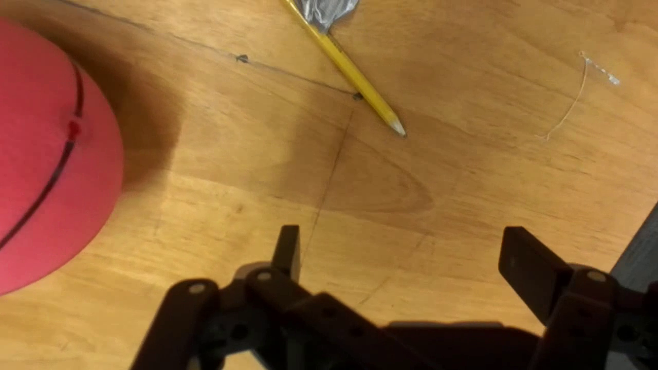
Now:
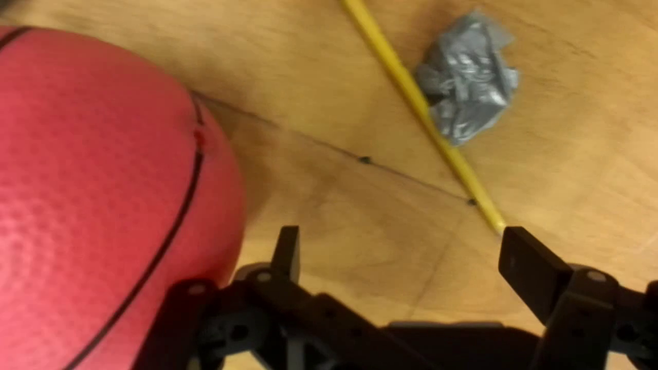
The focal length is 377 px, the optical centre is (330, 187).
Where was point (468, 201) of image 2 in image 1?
[354, 95]
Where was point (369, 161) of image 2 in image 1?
[246, 59]
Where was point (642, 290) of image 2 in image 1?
[559, 180]
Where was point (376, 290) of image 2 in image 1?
[280, 191]
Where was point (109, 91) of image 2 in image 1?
out of view
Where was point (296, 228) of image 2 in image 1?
on the gripper
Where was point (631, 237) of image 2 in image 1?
[537, 124]
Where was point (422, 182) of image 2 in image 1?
[304, 77]
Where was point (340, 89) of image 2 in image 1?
out of view
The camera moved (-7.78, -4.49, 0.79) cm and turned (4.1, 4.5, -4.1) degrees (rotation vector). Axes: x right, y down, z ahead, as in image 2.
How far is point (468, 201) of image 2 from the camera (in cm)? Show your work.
Match in image 1: (354, 95)
Lens distortion: small
With the camera's turn undone = (354, 95) rotated by (-4.1, -4.5, 4.1) degrees = (330, 124)
Shift in x = 330 - 468 = -138 px
Pixels from centre = 330 - 330 = 0 px
Depth = (focal length * move right - pixels from centre * move ahead) / shift = (377 * (-7.78) - 0 * 0.79) / (-138) = (-2933.06 - 0) / (-138) = -2933.06 / (-138) = 21.3 cm
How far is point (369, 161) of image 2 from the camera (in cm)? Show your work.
Match in image 1: (246, 59)
Lens distortion: small
With the camera's turn undone = (246, 59) rotated by (-4.1, -4.5, 4.1) degrees = (225, 80)
Shift in x = 225 - 369 = -144 px
Pixels from centre = 225 - 330 = -105 px
Depth = (focal length * move right - pixels from centre * move ahead) / shift = (377 * (-7.78) - (-105) * 0.79) / (-144) = (-2933.06 - (-82.95)) / (-144) = -2850.11 / (-144) = 19.8 cm
